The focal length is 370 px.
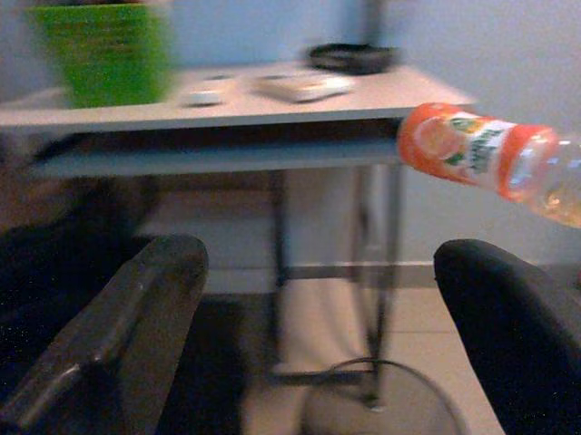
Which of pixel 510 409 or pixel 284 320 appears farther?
pixel 284 320

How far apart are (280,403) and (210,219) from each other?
45.7cm

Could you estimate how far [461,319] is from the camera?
8.8 cm

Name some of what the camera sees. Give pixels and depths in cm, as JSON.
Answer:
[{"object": "bottle", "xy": [482, 158], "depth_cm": 28.7}]

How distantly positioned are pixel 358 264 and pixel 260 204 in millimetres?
385

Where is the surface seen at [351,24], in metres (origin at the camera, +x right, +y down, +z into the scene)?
(0.129, -0.427, 0.818)

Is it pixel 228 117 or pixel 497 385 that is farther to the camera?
pixel 228 117

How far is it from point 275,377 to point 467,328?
0.90m

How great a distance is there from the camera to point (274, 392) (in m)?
0.87

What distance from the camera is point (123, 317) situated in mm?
62

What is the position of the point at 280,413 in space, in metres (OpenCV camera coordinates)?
(-0.031, 0.444, 0.826)

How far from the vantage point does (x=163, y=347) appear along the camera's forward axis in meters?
0.07

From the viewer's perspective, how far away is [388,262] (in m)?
0.72

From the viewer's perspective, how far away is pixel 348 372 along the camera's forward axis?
0.86 metres

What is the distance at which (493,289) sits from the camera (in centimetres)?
7.6

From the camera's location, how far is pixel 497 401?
0.242ft
